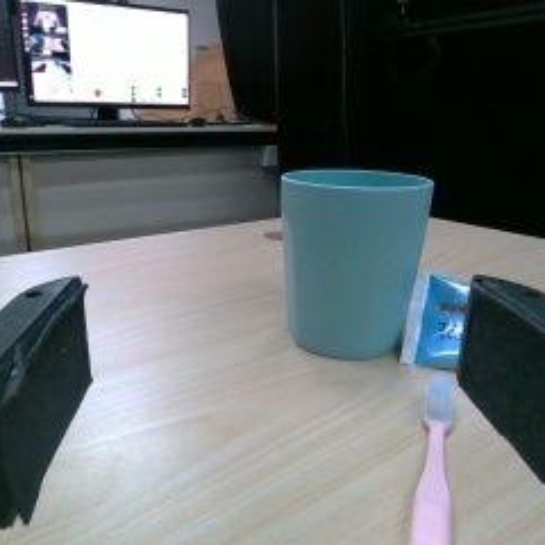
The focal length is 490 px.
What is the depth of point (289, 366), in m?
0.278
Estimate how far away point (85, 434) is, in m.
0.219
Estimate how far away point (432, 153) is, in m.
1.277
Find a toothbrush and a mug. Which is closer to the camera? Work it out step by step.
Toothbrush: pixel (434, 462), depth ≈ 19.8 cm
Mug: pixel (355, 262), depth ≈ 26.0 cm
Compare the depths: 19.8 < 26.0
Closer: toothbrush
